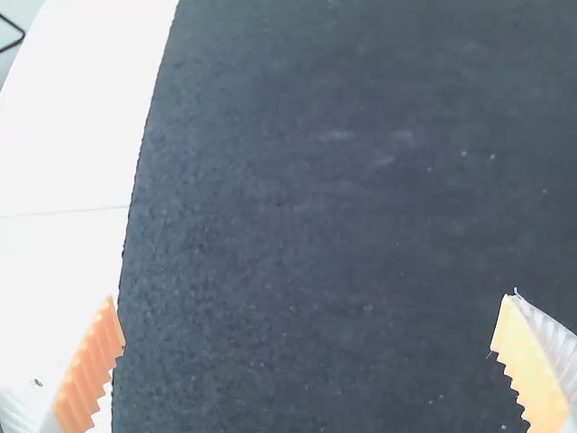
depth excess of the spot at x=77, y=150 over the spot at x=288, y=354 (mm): 114
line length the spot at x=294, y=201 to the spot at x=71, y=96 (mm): 314
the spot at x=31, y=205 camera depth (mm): 445
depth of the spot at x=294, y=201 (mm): 402
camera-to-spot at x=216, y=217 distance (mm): 401
